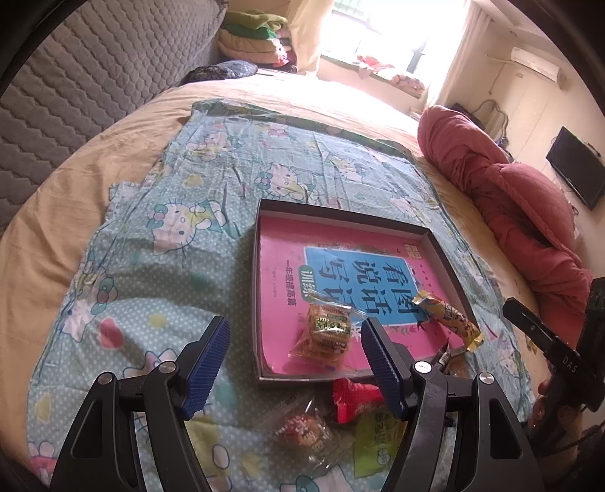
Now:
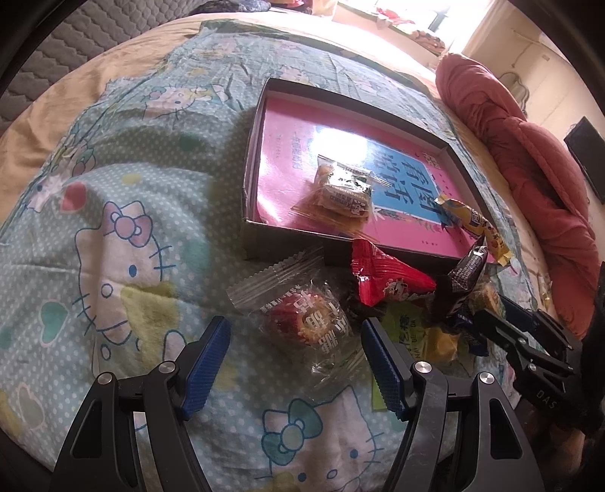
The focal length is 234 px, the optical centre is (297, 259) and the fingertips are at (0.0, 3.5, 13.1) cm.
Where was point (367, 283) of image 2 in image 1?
[343, 407]
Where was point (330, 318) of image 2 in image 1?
[319, 433]
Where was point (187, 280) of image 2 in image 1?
[222, 413]
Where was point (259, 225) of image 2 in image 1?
[268, 380]
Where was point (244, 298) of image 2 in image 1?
[262, 420]
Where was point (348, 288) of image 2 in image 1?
[332, 408]
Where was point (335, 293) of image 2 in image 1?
[323, 414]
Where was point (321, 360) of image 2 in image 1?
[315, 455]
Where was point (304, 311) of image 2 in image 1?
[302, 432]
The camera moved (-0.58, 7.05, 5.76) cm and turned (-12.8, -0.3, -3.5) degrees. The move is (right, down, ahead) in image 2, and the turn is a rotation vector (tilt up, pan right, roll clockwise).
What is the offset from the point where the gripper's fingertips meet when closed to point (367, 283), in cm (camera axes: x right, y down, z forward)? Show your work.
In image 1: (343, 407)
Lens distortion: too large to triangulate
Depth ≈ 12.3 cm
Right of the camera = (x − centre x) × depth / focal length = (367 − 297) × 12.3 / 234 = 3.7 cm
Down from the camera = (y − centre y) × depth / focal length = (283 − 259) × 12.3 / 234 = 1.3 cm
From the fingertips = (right, down, depth) − fingertips = (3.7, 1.3, 12.3) − (0.0, 3.5, 13.1) = (3.7, -2.2, -0.8) cm
Between the fingers? no
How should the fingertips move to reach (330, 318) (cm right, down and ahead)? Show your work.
In image 1: (319, 433)
Lens distortion: too large to triangulate
Depth ≈ 11.2 cm
Right of the camera = (x − centre x) × depth / focal length = (330 − 297) × 11.2 / 234 = 1.6 cm
Down from the camera = (y − centre y) × depth / focal length = (318 − 259) × 11.2 / 234 = 2.8 cm
From the fingertips = (right, down, depth) − fingertips = (1.6, 2.8, 11.2) − (0.0, 3.5, 13.1) = (1.6, -0.7, -1.9) cm
Between the fingers? maybe
